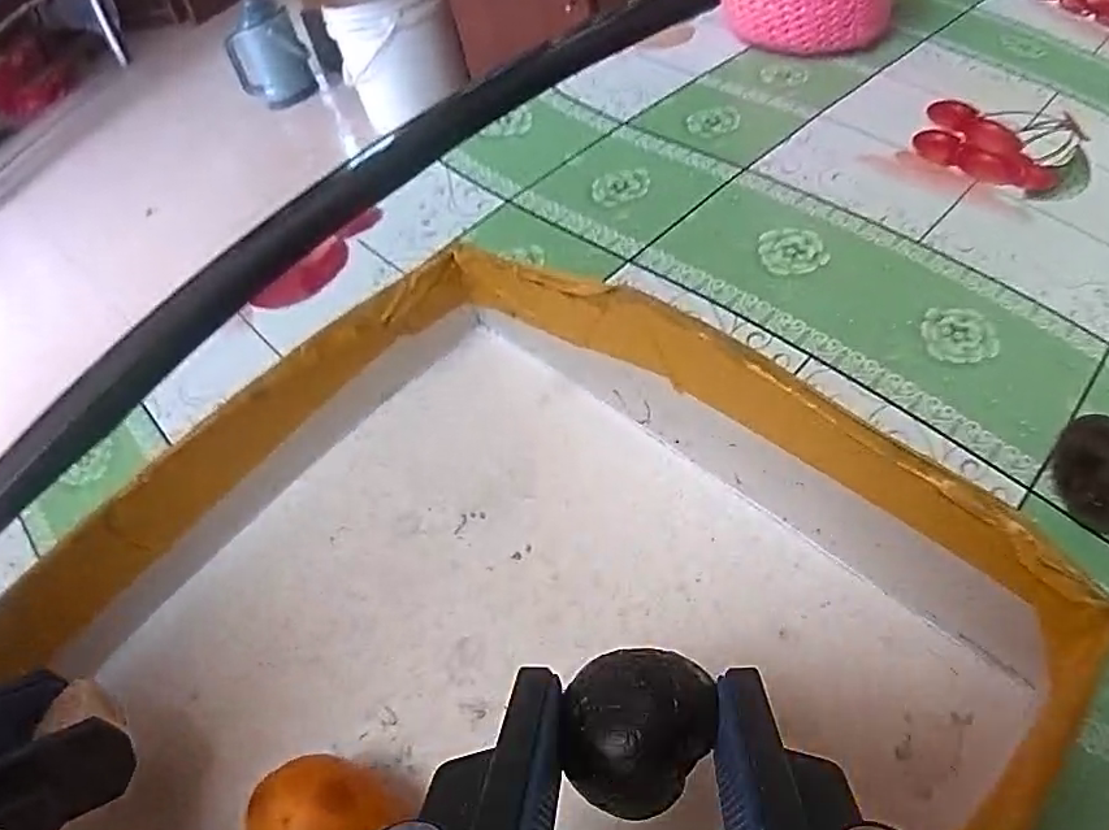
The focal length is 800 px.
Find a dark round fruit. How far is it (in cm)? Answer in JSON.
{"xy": [636, 711], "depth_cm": 11.2}
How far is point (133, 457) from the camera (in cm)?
22.4
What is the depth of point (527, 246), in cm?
25.0
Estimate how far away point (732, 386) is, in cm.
15.9
